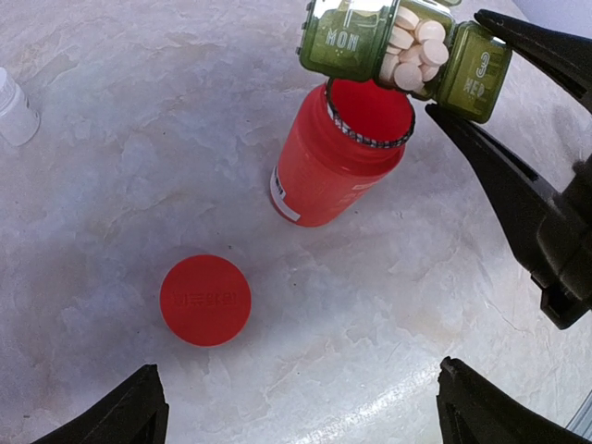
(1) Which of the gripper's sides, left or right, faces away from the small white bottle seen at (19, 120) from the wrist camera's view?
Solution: right
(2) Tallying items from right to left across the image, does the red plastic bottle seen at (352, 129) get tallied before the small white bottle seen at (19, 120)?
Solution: yes
